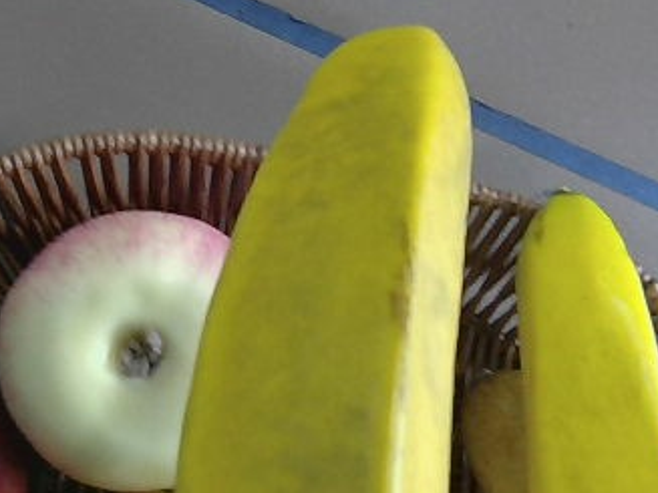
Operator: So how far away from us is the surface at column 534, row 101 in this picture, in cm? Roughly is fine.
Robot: 36 cm.
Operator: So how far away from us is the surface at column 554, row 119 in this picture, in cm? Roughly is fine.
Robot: 36 cm.
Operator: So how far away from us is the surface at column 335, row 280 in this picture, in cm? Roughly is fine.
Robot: 10 cm.
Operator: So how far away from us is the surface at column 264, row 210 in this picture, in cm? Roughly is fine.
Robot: 11 cm.
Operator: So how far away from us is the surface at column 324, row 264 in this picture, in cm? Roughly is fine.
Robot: 10 cm.
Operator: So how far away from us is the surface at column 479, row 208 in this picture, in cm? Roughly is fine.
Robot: 30 cm.
